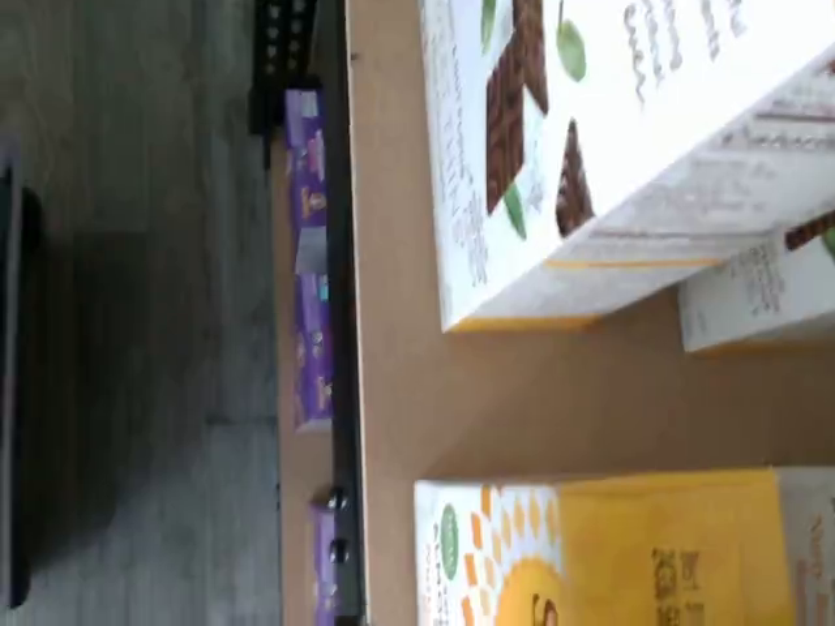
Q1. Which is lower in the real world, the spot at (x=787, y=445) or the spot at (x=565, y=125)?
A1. spot at (x=787, y=445)

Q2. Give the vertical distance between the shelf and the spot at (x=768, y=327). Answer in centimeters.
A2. 4.7

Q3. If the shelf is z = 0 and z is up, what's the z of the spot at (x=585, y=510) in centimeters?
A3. 13.5

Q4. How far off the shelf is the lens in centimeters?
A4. 26.6

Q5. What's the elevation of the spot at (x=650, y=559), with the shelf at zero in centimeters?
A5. 13.6

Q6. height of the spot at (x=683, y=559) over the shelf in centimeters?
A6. 13.7

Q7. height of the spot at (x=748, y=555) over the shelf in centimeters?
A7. 13.6

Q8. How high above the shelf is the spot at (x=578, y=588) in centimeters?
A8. 13.4

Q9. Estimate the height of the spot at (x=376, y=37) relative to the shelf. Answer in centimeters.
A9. 0.0

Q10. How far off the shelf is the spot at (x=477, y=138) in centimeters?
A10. 6.7

